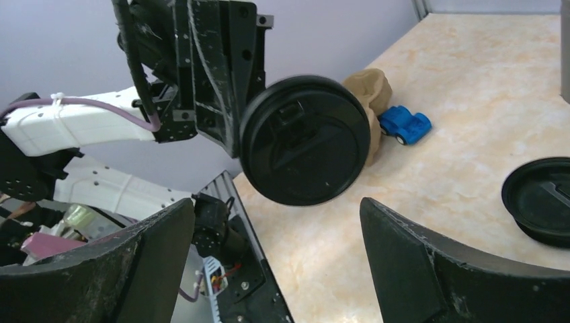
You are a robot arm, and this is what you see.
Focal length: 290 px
What distance separates the spot at (46, 99) from the spot at (171, 138)?
[A] 7 inches
[B] 5 inches
A

how far is it the spot at (228, 87) to the spot at (314, 222)
[A] 8 inches
[B] 15 inches
[C] 4 inches
B

Which one's further back, the spot at (46, 99) or the spot at (302, 114)?
[A] the spot at (46, 99)
[B] the spot at (302, 114)
A

How far back from the lens is the spot at (187, 105)?
[A] 18 inches
[B] 10 inches
B

Of the spot at (283, 101) and the spot at (314, 222), which has the smaller depth?
[A] the spot at (283, 101)
[B] the spot at (314, 222)
A

how far apart the spot at (187, 105) and the spot at (302, 114)
[A] 3 inches
[B] 5 inches
B

